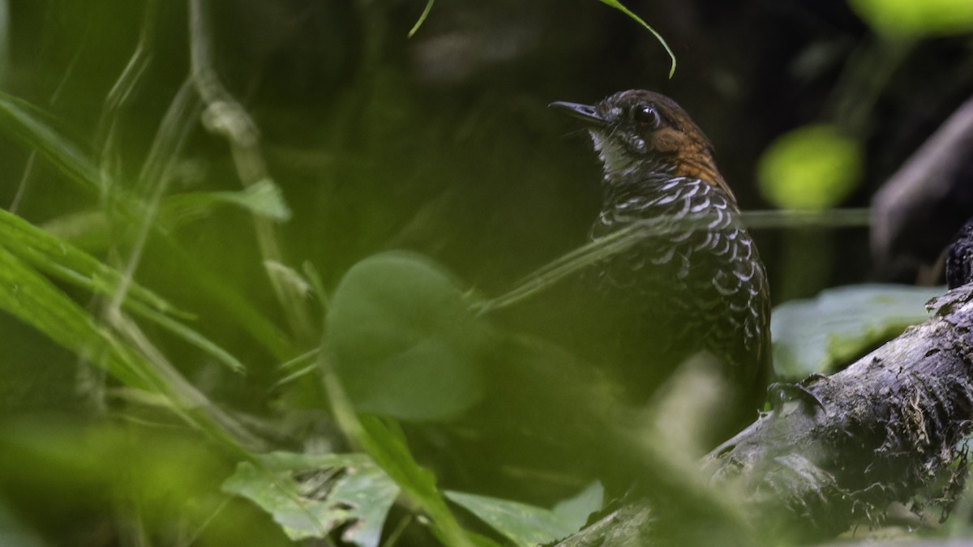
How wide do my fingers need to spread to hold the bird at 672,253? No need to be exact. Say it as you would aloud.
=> five centimetres
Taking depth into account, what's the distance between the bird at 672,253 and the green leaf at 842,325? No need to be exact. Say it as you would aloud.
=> twelve centimetres
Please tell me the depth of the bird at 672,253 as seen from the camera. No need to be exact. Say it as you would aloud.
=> thirty-three centimetres
